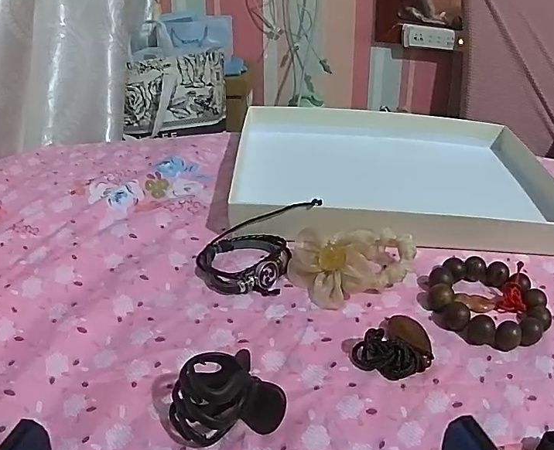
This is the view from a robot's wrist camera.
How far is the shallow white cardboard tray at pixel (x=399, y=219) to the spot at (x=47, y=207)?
Roughly 31.2cm
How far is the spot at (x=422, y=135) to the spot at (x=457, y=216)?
Roughly 23.8cm
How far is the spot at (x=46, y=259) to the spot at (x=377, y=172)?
Roughly 33.7cm
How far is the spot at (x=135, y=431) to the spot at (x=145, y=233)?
Roughly 19.2cm
